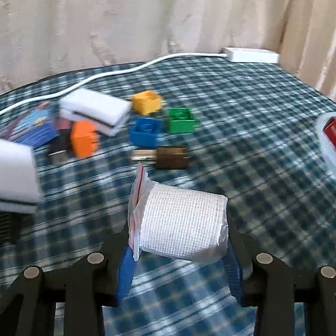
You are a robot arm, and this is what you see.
Prompt: Tell me if the brown bottle near (161, 157) would slide into a 10 millimetres opening without touching the sides.
Response: no

Prompt: real length of the brown bottle near (161, 157), in mm? Tell me briefly.
Response: Best guess, 62 millimetres.

